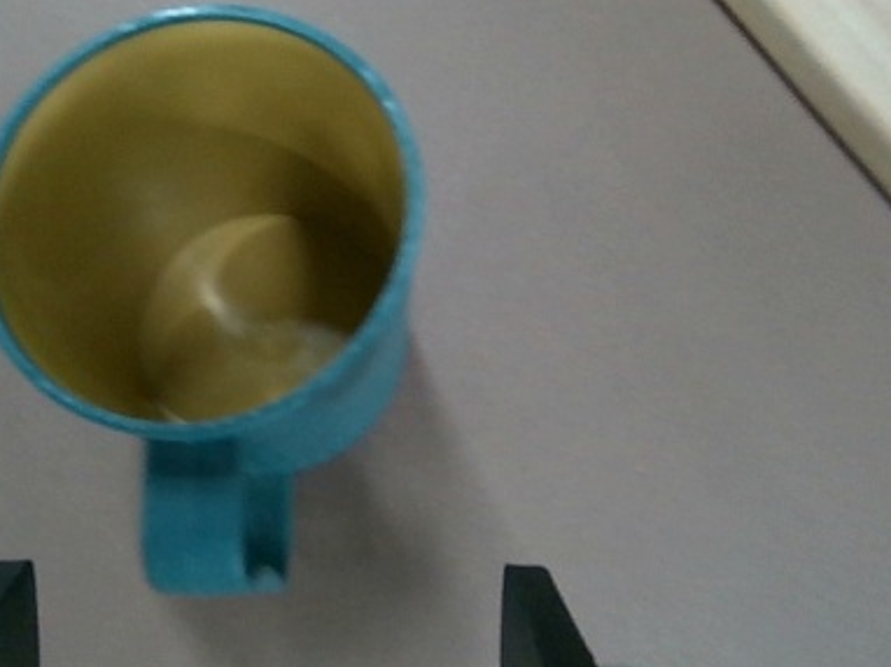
Q1. how to center the jaws on the handle at 215,521? left or right, up or down, how much
A1. Before approaching the handle at 215,521, the arm must first move 0.9cm to the left and 2.2cm up.

Q2. Which way and how far, on each of its three axes, should the hand travel to reach the cup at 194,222?
A2. Using the gripper's own axes, the move from the fingertips to the cup is 2.6cm to the left, 7.2cm up and 9.5cm forward.

